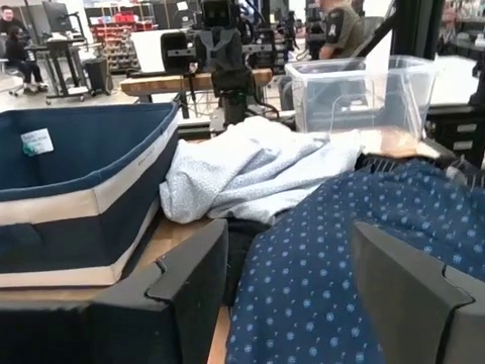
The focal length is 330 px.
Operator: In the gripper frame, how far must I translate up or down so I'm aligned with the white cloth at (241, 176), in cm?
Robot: Shift 7.9 cm down.
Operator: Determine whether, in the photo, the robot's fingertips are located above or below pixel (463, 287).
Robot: In the photo, the robot's fingertips are above pixel (463, 287).
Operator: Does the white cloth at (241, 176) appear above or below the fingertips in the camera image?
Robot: The white cloth at (241, 176) appears above the fingertips in the camera image.
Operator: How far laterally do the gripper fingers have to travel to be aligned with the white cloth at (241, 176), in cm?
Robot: That's 3.6 cm left.
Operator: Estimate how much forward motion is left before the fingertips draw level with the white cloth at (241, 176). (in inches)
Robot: 12.1 in from the fingertips.
